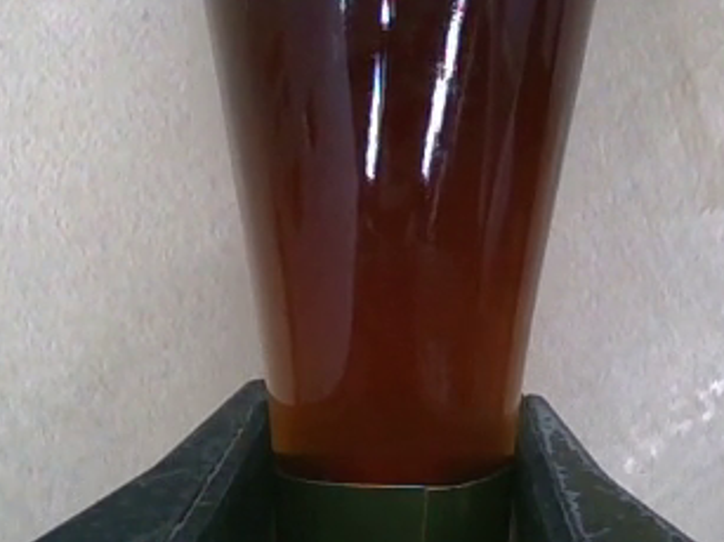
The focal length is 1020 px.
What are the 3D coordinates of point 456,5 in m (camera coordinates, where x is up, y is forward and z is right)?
(0.028, 0.107, 0.010)

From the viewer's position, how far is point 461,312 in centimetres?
11.6

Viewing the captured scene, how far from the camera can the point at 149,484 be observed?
0.347 feet

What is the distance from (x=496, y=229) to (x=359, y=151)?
0.061 feet

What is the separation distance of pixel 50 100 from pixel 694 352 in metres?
0.119

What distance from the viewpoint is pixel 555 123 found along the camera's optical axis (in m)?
0.120

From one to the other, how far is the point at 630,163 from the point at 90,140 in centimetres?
9.3

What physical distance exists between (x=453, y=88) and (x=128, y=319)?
8.4 centimetres

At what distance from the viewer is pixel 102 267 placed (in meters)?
0.172

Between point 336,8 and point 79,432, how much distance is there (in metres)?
0.095

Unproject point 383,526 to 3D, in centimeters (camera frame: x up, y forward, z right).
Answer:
(-2.9, 11.7, 0.3)

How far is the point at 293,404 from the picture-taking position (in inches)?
4.84

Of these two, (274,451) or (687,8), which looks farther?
(687,8)

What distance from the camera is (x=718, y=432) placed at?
17.9cm

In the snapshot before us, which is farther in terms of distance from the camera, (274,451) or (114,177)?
(114,177)

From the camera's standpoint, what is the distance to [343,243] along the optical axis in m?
0.113

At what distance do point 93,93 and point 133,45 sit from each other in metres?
0.010

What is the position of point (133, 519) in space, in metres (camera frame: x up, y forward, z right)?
(-0.023, 0.096, -0.021)

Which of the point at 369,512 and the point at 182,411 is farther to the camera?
the point at 182,411

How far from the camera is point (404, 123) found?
0.109 metres

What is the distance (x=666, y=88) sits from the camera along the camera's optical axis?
0.589ft
